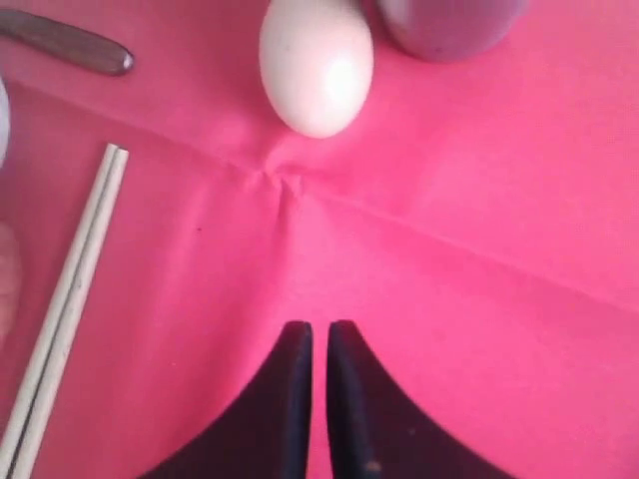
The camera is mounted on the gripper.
does the point at [50, 122] sit closer to the lens than the point at [382, 18] does
Answer yes or no. no
